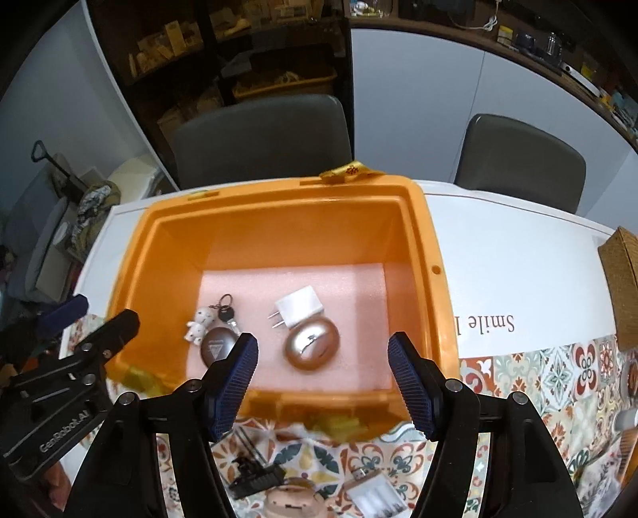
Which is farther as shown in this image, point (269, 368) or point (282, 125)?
point (282, 125)

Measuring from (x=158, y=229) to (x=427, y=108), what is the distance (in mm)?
780

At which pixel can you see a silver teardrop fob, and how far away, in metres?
(217,349), 0.257 metres

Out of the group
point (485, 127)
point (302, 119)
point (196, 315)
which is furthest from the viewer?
point (302, 119)

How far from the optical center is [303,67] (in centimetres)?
70.7

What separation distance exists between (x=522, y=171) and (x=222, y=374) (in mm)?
561

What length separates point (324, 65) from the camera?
70.7 centimetres

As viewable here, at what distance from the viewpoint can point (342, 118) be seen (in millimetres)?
391

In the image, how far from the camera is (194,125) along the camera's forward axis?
0.39 metres

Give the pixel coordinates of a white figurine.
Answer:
[197, 327]

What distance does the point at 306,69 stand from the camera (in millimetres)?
696

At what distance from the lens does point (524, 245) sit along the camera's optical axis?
1.047 ft

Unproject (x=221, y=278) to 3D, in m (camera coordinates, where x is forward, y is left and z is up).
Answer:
(0.328, 0.143, -0.005)

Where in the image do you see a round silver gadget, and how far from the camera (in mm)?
(313, 344), 246 mm

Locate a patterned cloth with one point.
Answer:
[538, 378]

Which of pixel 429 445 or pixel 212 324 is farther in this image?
pixel 212 324

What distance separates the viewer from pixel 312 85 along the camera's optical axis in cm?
66.2

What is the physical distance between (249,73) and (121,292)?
3.441 ft

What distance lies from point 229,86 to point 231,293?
2.545 ft

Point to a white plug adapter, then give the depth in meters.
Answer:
(299,309), 0.271 meters

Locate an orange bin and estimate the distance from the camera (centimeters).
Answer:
[434,255], 16.4 centimeters

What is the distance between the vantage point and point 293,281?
316 mm

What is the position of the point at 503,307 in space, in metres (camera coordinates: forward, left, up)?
(0.280, -0.259, -0.047)
